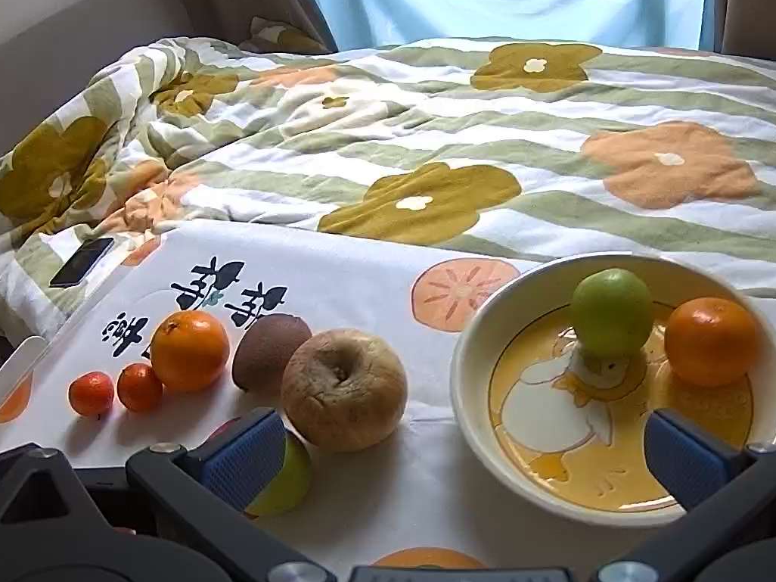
the round green apple seen at (609, 304) width, estimated ... 2 inches
measured depth of the bowl ... 15 inches
the round green apple seen at (609, 304) z distance from camera ... 13 inches
